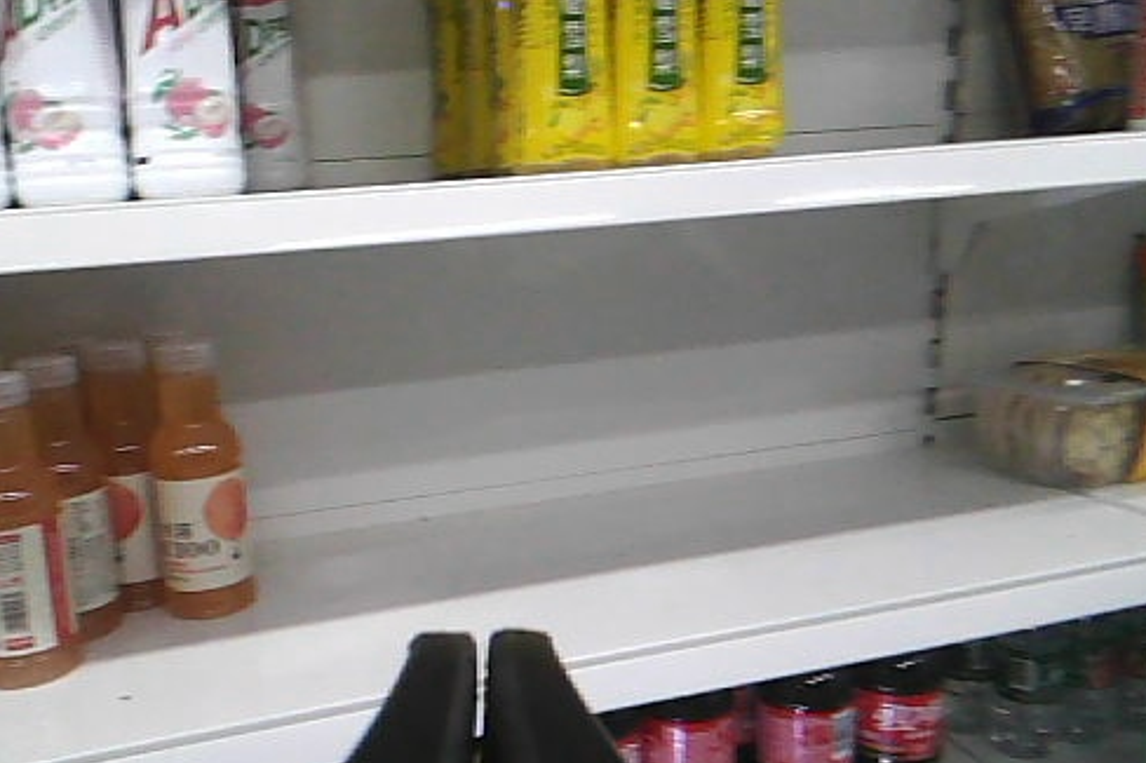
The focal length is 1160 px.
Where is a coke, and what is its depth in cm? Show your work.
Pixel: (898, 698)
Edge pixels: (857, 756), (939, 760)
Size in the image = sqrt((939 - 857)**2 + (760 - 756)**2) = 82 px
True size ~ 6.7 cm
Depth = focal length * true size / size in the image = 1160 * 6.7 / 82 = 94.8 cm
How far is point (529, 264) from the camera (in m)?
1.016
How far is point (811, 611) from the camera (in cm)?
78.8
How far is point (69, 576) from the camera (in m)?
0.751
